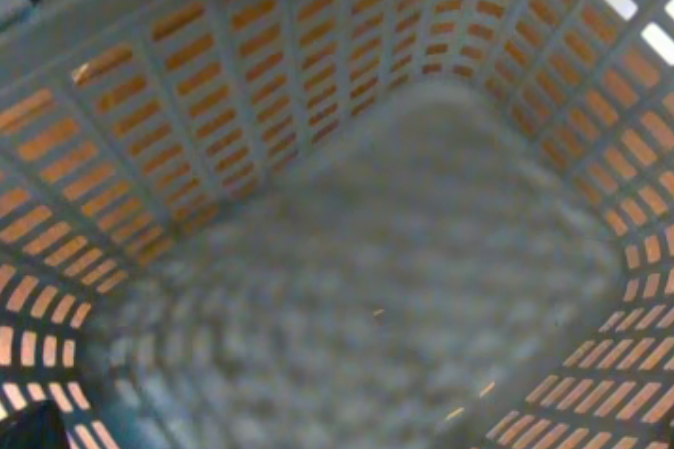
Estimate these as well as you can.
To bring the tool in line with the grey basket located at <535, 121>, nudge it right.
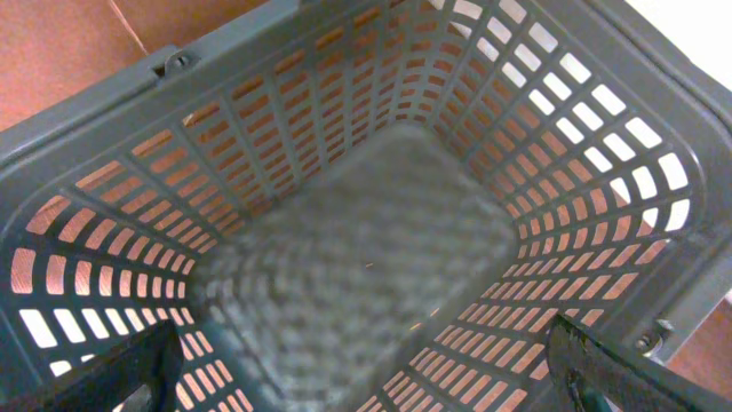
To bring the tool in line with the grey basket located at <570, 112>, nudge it right.
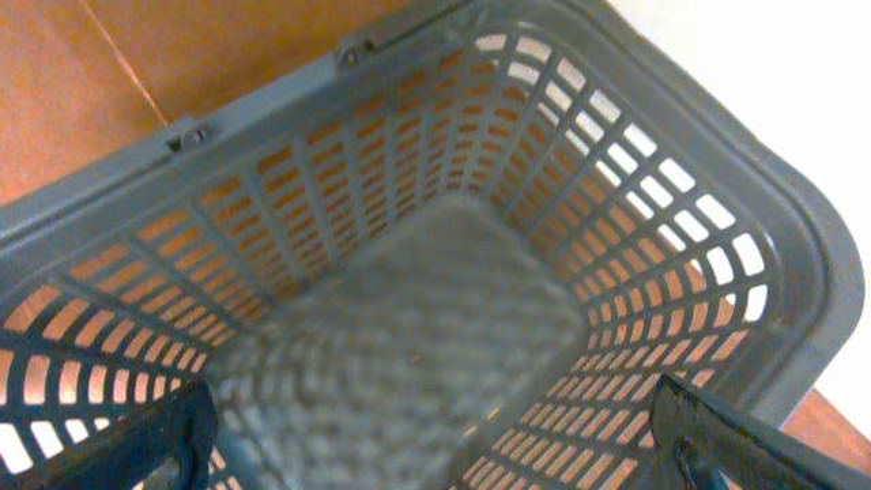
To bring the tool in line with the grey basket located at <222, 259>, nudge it left.
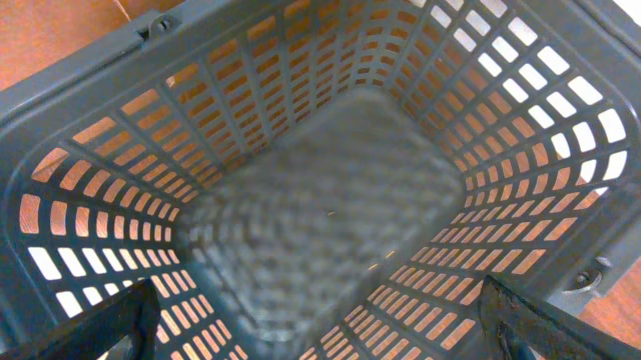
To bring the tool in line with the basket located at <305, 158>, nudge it left.
